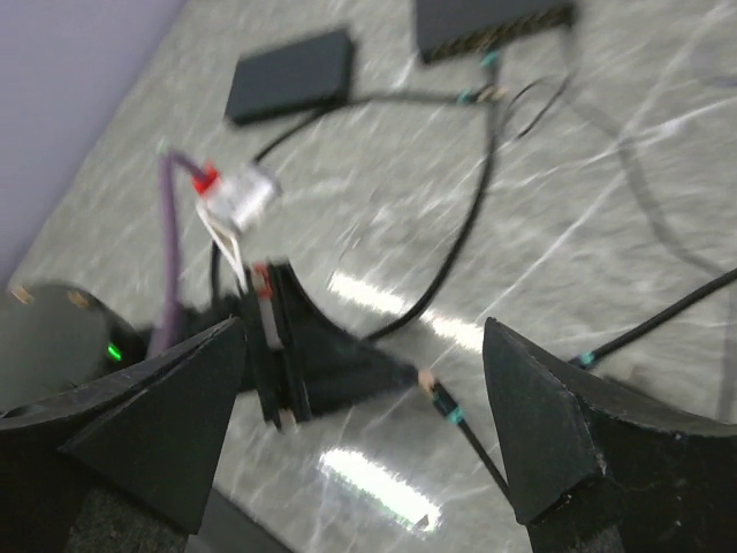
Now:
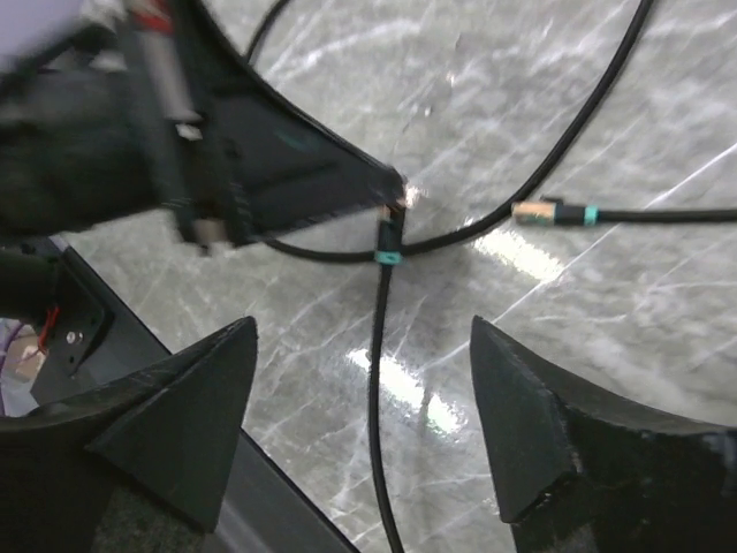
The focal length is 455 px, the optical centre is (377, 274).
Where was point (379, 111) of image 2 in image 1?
[322, 244]
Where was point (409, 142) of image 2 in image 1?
[345, 265]
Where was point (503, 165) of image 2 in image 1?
[410, 276]
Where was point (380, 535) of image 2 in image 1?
out of view
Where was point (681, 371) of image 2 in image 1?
hidden
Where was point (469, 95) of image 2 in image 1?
[382, 230]
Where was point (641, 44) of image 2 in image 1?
[485, 195]
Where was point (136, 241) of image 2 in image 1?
hidden
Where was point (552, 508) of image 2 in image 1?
on the gripper
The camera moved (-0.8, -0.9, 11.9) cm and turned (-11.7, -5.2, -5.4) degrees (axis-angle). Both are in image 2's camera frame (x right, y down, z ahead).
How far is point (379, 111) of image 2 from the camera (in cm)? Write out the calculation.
Match in image 1: (322, 244)
Lens distortion: small
With the camera's turn undone = (322, 244) rotated by (11.7, 5.2, 5.4) degrees = (370, 145)
Parallax in y = 145 - 111 = 34 px
Pixels from centre = 145 - 274 = -129 px
Depth = (focal length · move down - pixels from centre · move ahead) / parallax = (455 · (-0.9) - (-129) · 11.9) / 34 = (-409.5 - (-1535.1)) / 34 = 1125.6 / 34 = 33.1 cm
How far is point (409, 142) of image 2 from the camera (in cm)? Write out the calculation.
Match in image 1: (345, 265)
Lens distortion: small
With the camera's turn undone = (345, 265) rotated by (11.7, 5.2, 5.4) degrees = (392, 169)
Parallax in y = 169 - 142 = 27 px
Pixels from centre = 169 - 274 = -105 px
Depth = (focal length · move down - pixels from centre · move ahead) / parallax = (455 · (-0.9) - (-105) · 11.9) / 27 = (-409.5 - (-1249.5)) / 27 = 840 / 27 = 31.1 cm
